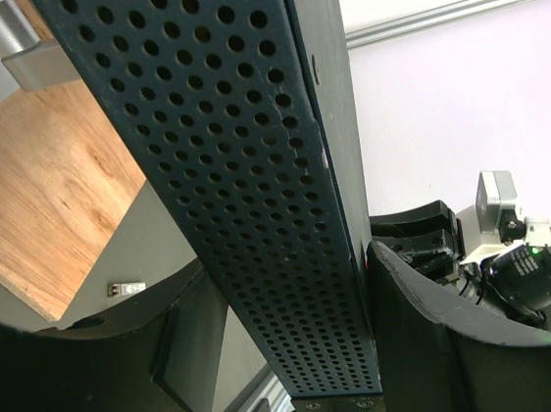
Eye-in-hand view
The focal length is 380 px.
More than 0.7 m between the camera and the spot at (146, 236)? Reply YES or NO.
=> NO
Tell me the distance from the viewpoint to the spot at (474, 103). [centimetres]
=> 82.1 cm
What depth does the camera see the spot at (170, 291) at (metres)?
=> 0.096 m
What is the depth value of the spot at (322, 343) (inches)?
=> 5.3 in
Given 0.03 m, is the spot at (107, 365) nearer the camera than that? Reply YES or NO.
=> NO
